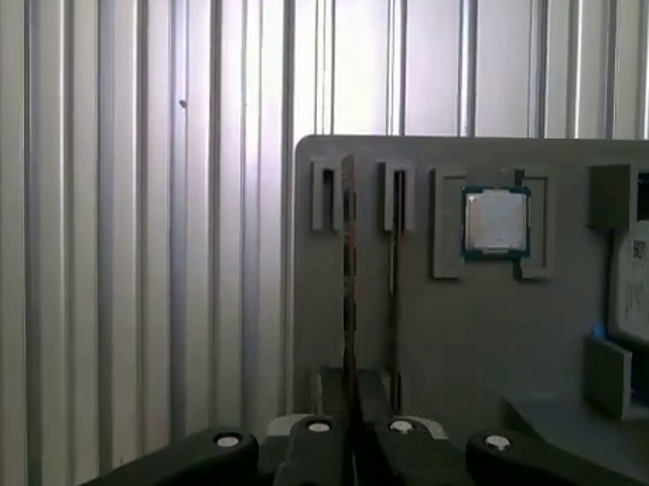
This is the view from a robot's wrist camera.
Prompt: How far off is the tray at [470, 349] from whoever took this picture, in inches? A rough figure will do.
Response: It's roughly 12 inches from the lens.

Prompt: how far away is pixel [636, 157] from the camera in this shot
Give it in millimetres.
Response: That's 304 millimetres.

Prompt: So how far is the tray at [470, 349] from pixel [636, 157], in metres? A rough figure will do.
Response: Somewhere around 0.14 metres.

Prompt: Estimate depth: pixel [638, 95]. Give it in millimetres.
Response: About 310 millimetres from the camera.

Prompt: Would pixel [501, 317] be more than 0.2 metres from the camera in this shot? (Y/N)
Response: Y

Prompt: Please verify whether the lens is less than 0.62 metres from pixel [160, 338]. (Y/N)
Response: Y

